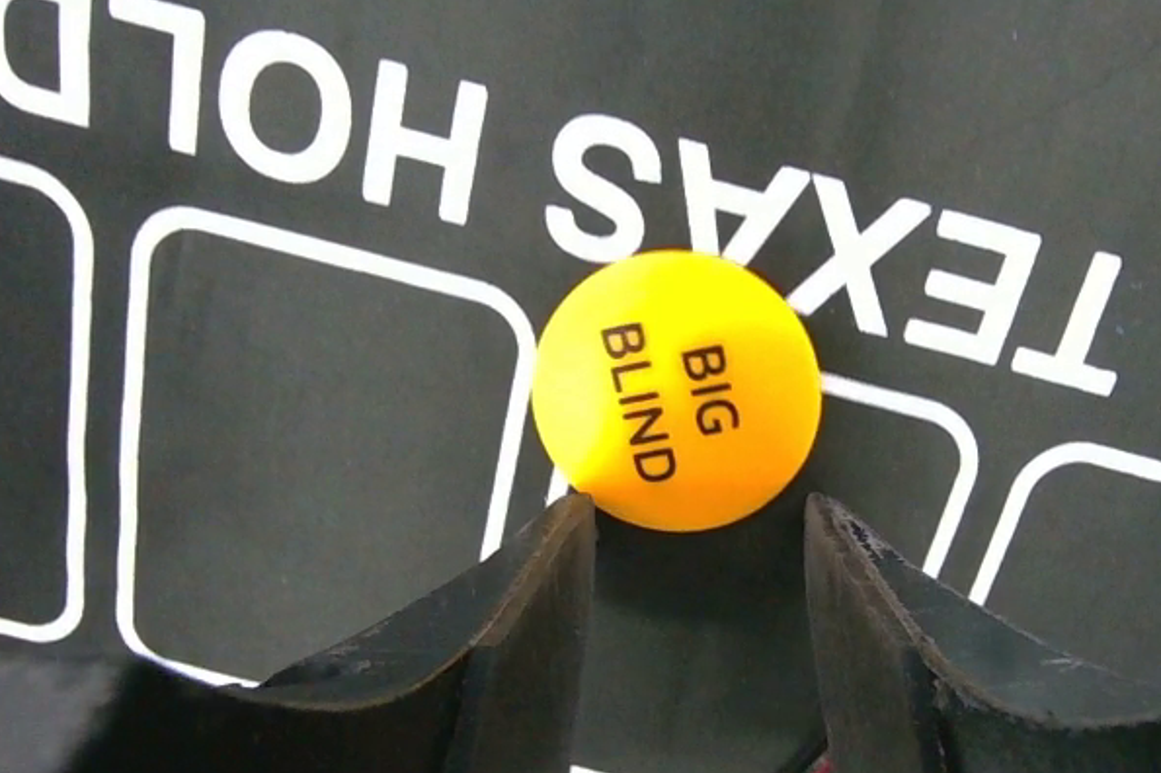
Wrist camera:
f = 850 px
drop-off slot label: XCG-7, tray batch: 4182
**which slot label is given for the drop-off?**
the drop-off slot label is XCG-7.

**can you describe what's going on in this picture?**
a round yellow disc marked "big blind" is sitting on a dark mat with white outlines and big white letters, which appear upside down. two dark gripper fingers reach in from the bottom of the view, with their tips close to the disc.

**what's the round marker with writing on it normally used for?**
it's used in poker to show which player has to post the big blind bet.

**How wide is the orange button seen at x=676, y=391 where the fingers would close on it?**
Around 1.9 inches

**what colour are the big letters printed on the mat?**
they're white.

